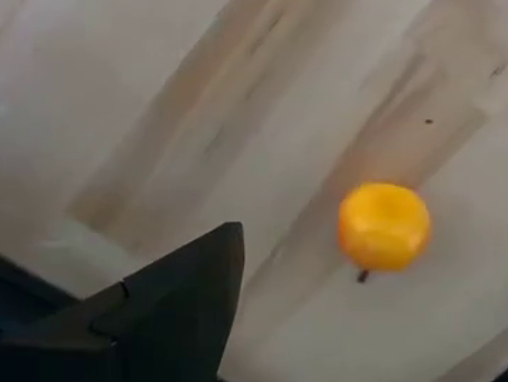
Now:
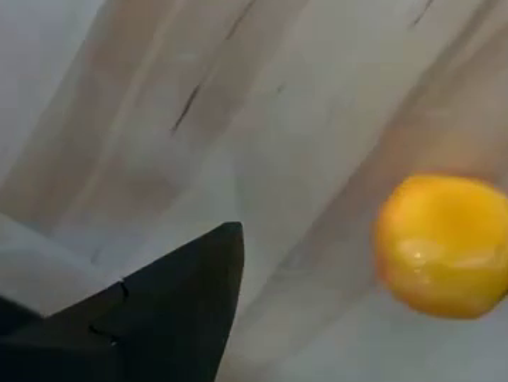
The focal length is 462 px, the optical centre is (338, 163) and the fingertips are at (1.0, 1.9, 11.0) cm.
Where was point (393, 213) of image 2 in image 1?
[349, 205]
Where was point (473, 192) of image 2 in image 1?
[400, 192]
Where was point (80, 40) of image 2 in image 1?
[151, 97]
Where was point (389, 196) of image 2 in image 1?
[347, 197]
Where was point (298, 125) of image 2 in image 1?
[285, 155]
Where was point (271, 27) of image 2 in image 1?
[273, 93]
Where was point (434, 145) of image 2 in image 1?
[374, 166]
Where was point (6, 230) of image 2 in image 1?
[69, 230]
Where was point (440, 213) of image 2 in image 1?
[378, 203]
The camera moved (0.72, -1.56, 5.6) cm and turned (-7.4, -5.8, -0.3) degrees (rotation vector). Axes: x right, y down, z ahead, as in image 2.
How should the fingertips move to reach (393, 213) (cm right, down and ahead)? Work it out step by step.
Same point in image 1: (349, 205)
Lens distortion: small
Without the rotation = (349, 205) rotated by (7.4, 5.8, 0.3) degrees = (396, 145)
Shift in y = 145 - 213 = -68 px
Pixels from centre = 145 - 163 = -18 px
Depth = (focal length × move down - pixels from centre × move ahead) / shift = (462 × (-1.56) - (-18) × 5.6) / (-68) = (-720.72 - (-100.8)) / (-68) = -619.92 / (-68) = 9.1 cm
Right of the camera = (x - centre x) × depth / focal length = (393 - 338) × 9.1 / 462 = 1.1 cm
Down from the camera = (y - centre y) × depth / focal length = (213 - 163) × 9.1 / 462 = 1.0 cm
From the fingertips = (right, down, depth) - fingertips = (1.1, 1.0, 9.1) - (1.0, 1.9, 11.0) = (0.1, -0.9, -1.9) cm
Would closing now pinch that exact spot? maybe
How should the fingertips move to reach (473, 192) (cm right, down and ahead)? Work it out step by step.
Same point in image 1: (400, 192)
Lens distortion: small
Without the rotation = (400, 192) rotated by (7.4, 5.8, 0.3) degrees = (449, 133)
Shift in y = 133 - 192 = -59 px
Pixels from centre = 133 - 163 = -30 px
Depth = (focal length × move down - pixels from centre × move ahead) / shift = (462 × (-1.56) - (-30) × 5.6) / (-59) = (-720.72 - (-168)) / (-59) = -552.72 / (-59) = 9.4 cm
Right of the camera = (x - centre x) × depth / focal length = (473 - 338) × 9.4 / 462 = 2.7 cm
Down from the camera = (y - centre y) × depth / focal length = (192 - 163) × 9.4 / 462 = 0.6 cm
From the fingertips = (right, down, depth) - fingertips = (2.7, 0.6, 9.4) - (1.0, 1.9, 11.0) = (1.7, -1.3, -1.6) cm
Would closing now pinch that exact spot? maybe
